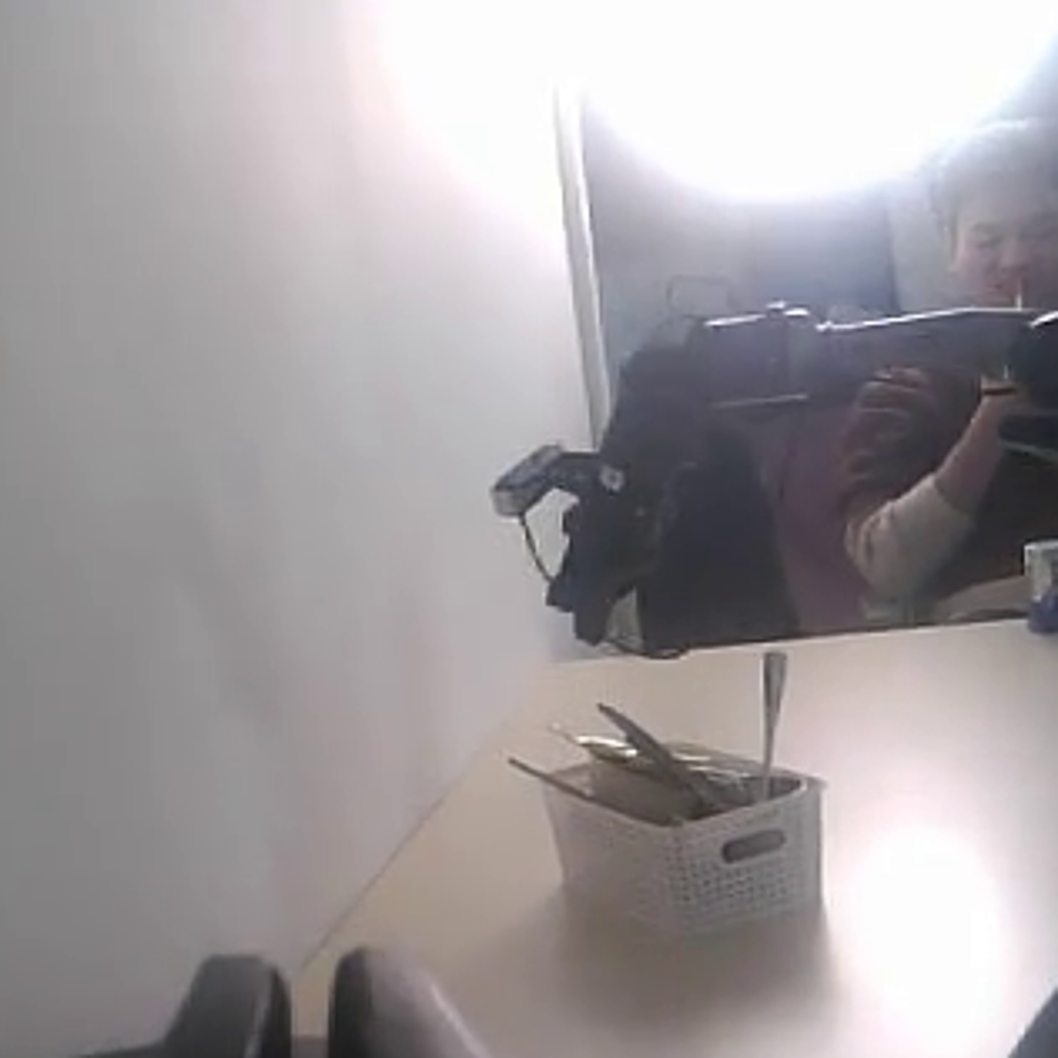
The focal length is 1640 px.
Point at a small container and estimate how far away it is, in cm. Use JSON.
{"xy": [1052, 564], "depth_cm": 152.0}
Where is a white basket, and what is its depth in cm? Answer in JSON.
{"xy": [724, 868], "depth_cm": 102.5}
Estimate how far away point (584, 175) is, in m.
1.930
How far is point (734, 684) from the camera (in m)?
1.599
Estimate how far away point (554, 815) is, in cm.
119.7
